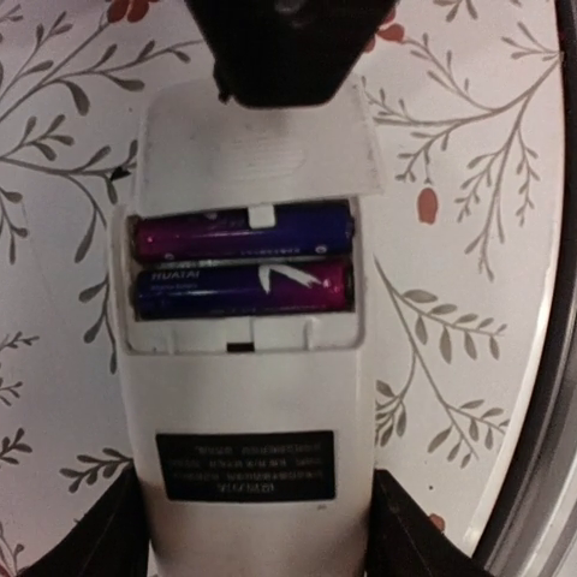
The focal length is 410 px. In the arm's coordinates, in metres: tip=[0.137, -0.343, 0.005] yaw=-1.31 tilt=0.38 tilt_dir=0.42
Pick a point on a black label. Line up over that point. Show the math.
Black label: at (273, 468)
Going straight down, the gripper lands at: (256, 490)
Offset right in the image ≈ 0.004 m
Offset up in the image ≈ 0.015 m
Image right, in the arm's axes = (cos(yaw), sin(yaw)) = (cos(-1.31), sin(-1.31)) = (0.258, -0.966)
Image up, in the arm's axes = (-sin(yaw), cos(yaw)) = (0.966, 0.258)
Move = offset right · image right + offset up · image up = 0.004 · (0.258, -0.966) + 0.015 · (0.966, 0.258) = (0.016, 0.000) m
New position = tip + move = (0.137, -0.343) + (0.016, 0.000) = (0.153, -0.343) m
Length of the move = √(0.016² + 0.000²) = 0.016 m
Already lined up (within 0.02 m)? 0.016 < 0.02, so yes
